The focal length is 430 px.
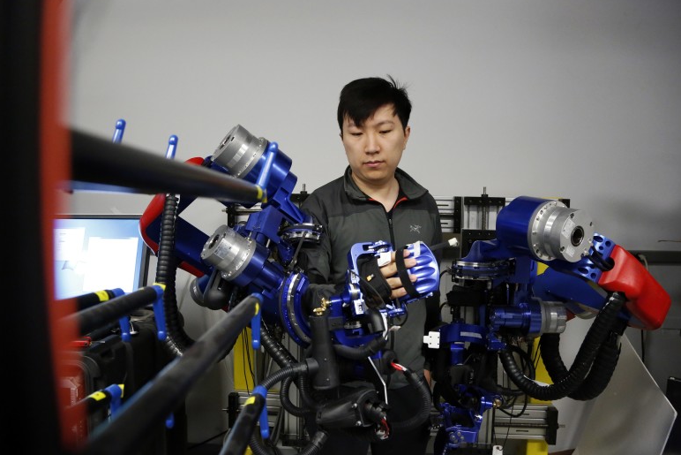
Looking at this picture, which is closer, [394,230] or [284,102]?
[394,230]

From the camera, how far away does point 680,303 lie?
2.25 meters

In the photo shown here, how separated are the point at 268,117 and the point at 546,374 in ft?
5.95

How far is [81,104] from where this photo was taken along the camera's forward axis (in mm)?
2292

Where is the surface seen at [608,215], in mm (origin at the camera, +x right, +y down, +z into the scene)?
(1385, -64, 2272)

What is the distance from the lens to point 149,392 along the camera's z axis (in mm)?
255

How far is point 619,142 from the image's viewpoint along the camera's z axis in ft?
7.38

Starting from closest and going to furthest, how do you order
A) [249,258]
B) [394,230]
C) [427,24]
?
[249,258] → [394,230] → [427,24]

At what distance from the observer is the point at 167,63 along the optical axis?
2236 millimetres

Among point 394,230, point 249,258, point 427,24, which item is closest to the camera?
point 249,258

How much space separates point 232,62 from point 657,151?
2235 millimetres

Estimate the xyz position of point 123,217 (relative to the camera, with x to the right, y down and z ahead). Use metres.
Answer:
(-0.92, -0.04, 1.83)

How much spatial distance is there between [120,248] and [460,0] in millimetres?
1996

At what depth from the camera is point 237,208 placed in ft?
6.73

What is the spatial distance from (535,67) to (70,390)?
2.36 m

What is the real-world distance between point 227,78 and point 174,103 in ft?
1.02

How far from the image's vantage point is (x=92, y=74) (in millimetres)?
2264

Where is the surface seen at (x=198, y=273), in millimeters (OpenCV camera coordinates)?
(-376, 122, 1150)

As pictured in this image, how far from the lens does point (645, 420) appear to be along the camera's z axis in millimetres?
1669

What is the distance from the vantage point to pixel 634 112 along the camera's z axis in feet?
7.34

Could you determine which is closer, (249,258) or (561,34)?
(249,258)

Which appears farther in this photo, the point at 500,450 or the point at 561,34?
the point at 561,34

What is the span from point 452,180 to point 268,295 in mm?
1496
